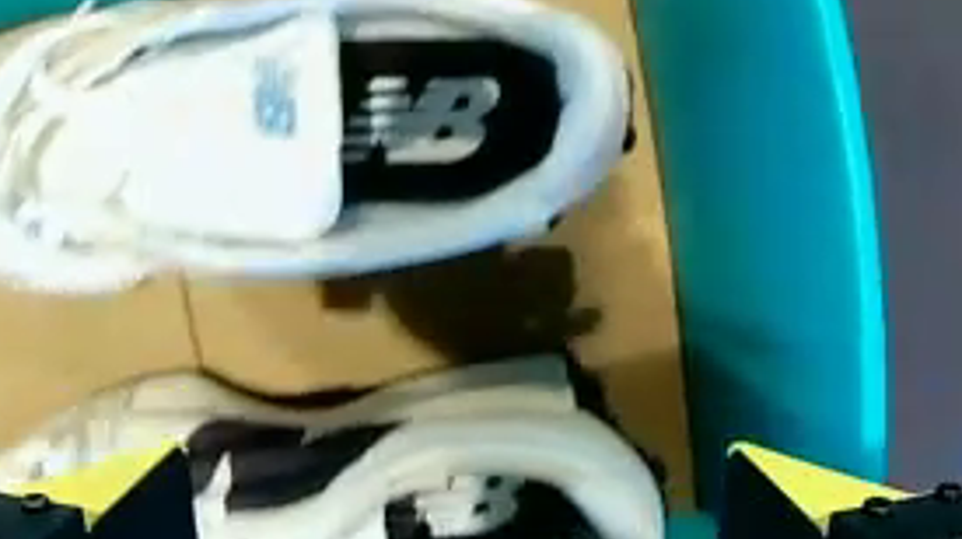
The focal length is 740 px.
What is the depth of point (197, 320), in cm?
29.2
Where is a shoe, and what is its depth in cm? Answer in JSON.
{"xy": [379, 124], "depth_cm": 24.2}
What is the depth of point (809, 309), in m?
0.21
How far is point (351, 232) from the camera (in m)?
0.20
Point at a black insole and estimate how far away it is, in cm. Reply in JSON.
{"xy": [449, 117], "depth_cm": 24.2}
